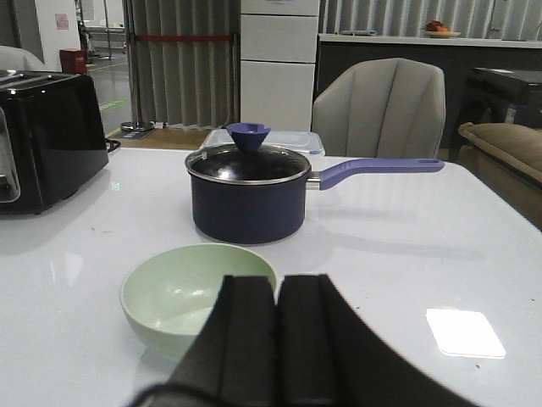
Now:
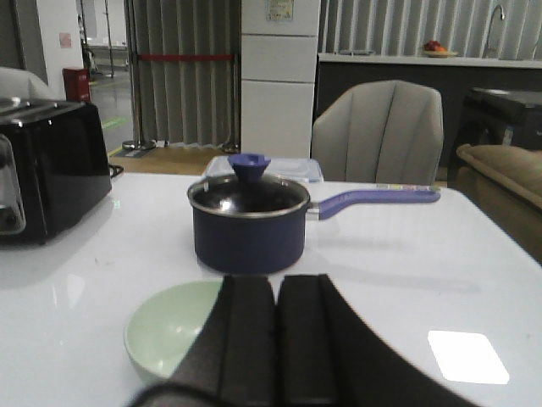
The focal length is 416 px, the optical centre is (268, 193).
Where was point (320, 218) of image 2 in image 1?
[321, 187]
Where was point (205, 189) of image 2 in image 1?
[203, 158]
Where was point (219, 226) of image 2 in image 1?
[218, 194]
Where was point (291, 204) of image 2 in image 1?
[292, 173]
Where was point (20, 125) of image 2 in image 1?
[13, 92]
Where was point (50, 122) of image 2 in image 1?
[43, 91]
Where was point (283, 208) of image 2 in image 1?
[283, 176]
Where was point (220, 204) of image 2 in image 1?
[219, 172]
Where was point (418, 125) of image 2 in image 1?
[420, 102]
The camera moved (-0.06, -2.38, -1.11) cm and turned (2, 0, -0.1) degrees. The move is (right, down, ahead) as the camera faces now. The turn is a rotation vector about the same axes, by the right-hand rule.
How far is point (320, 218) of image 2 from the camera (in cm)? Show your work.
Match in image 1: (321, 187)
Lens distortion: small
Corrected for the turn = (321, 187) rotated by (-2, 0, 0.1) degrees = (321, 202)
Shift in y = 202 - 218 = -16 px
Pixels from centre = 202 - 193 = 9 px
Depth = (focal length · move down - pixels from centre · move ahead) / shift = (416 · (-2.38) - 9 · (-1.11)) / (-16) = (-990.08 - (-9.99)) / (-16) = -980.09 / (-16) = 61.3 cm
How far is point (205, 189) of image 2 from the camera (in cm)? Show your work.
Match in image 1: (203, 158)
Lens distortion: small
Corrected for the turn = (203, 158) rotated by (-2, 0, 0.1) degrees = (203, 172)
Shift in y = 172 - 189 = -17 px
Pixels from centre = 172 - 193 = -21 px
Depth = (focal length · move down - pixels from centre · move ahead) / shift = (416 · (-2.38) - (-21) · (-1.11)) / (-17) = (-990.08 - 23.31) / (-17) = -1013.39 / (-17) = 59.6 cm
